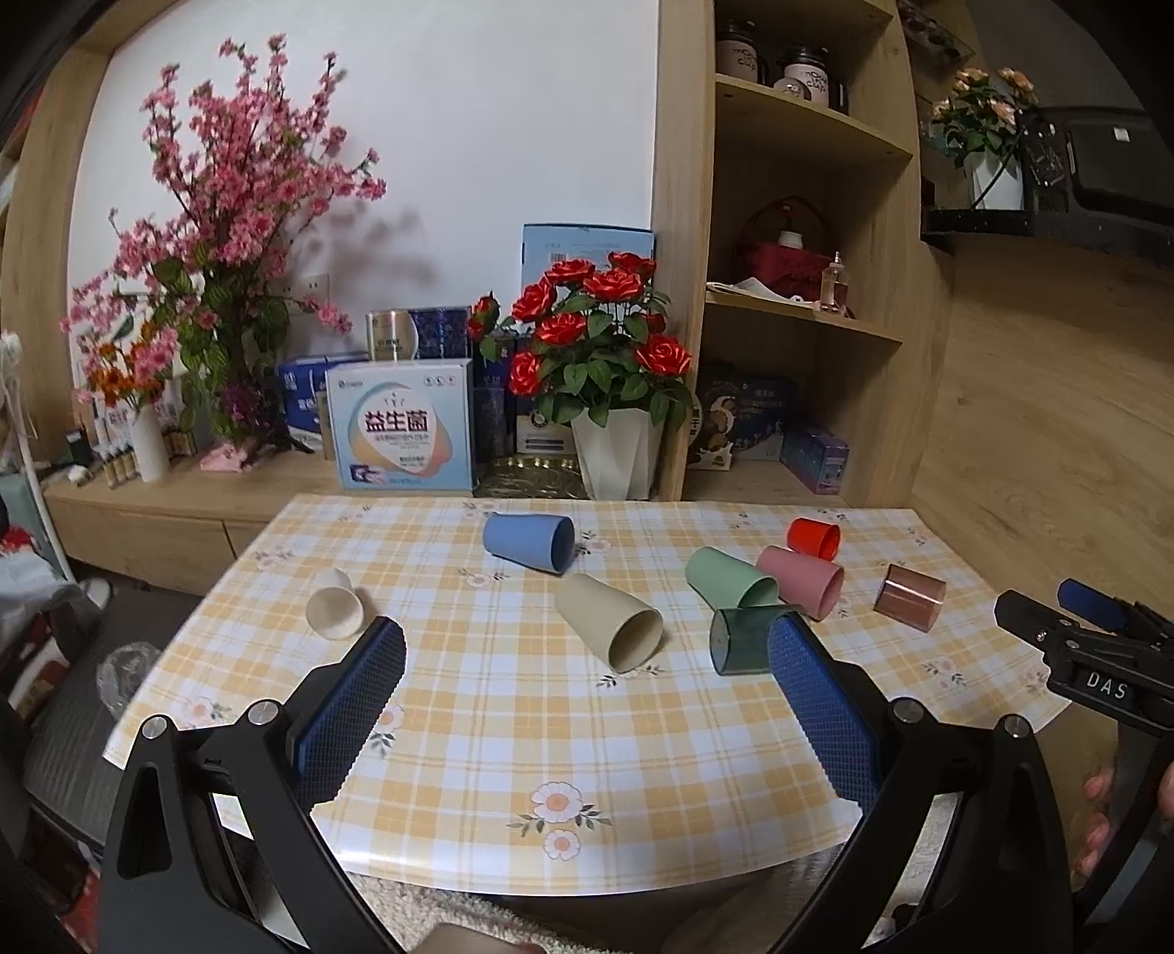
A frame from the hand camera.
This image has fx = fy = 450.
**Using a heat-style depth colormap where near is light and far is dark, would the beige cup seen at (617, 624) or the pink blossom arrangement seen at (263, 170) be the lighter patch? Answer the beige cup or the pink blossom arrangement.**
The beige cup

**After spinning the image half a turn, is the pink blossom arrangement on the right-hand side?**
Yes

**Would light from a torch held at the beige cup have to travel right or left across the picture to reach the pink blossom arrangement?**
Left

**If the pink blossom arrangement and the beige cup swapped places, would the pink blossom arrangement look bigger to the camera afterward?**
Yes

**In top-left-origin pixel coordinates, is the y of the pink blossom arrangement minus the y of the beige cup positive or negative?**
Negative

